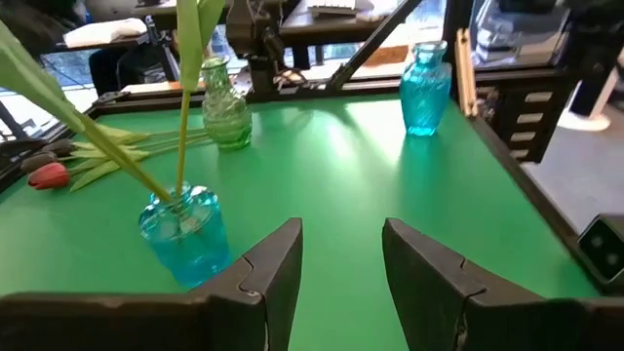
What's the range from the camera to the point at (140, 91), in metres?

I'd estimate 0.759 m.

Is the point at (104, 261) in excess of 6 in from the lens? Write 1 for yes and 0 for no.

1

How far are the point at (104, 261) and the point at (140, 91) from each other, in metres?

Approximately 0.547 m.

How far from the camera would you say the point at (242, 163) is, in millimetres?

The point at (242, 163) sits about 483 mm away.

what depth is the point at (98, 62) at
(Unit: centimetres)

Depth: 240.1 cm.

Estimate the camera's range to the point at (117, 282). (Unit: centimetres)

32.2 cm from the camera.

